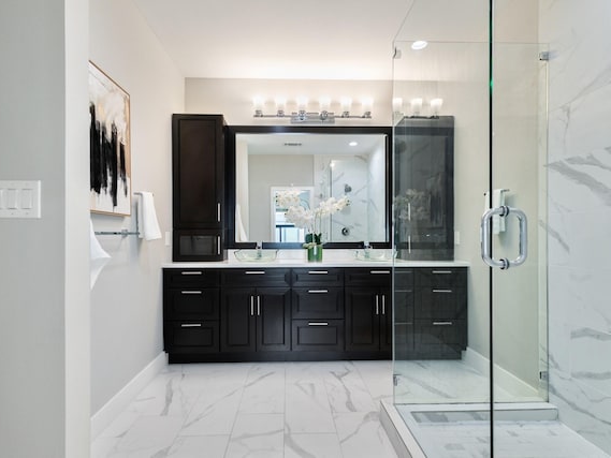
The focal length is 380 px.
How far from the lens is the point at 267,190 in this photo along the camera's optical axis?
3.89 m

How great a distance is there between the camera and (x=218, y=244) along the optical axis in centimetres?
360

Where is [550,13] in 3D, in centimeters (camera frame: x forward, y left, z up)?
(206, -130, 115)

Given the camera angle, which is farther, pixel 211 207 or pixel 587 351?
pixel 211 207

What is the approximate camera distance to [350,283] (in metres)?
3.39

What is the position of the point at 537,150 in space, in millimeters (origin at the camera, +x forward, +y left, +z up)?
(1996, -1195, 404)

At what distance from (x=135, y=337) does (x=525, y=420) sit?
2.41 m

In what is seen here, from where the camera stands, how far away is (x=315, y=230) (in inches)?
154

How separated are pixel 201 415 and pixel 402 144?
81.9 inches

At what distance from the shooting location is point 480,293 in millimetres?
1694

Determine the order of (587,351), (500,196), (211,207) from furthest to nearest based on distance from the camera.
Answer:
(211,207) → (587,351) → (500,196)

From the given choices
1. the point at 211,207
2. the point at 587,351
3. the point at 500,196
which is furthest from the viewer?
the point at 211,207

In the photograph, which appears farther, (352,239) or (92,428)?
(352,239)

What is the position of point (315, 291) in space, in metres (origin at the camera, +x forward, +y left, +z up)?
(3.38, -0.08, -0.55)

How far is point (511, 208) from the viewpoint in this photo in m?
1.59

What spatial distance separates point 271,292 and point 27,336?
2.22 meters

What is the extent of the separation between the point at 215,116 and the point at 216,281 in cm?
155

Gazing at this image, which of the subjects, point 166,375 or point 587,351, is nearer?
point 587,351

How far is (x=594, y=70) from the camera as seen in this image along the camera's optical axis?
6.08 feet

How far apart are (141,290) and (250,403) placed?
44.3 inches

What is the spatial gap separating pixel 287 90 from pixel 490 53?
2.63 m

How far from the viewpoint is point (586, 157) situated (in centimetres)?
189

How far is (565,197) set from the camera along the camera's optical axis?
200 cm
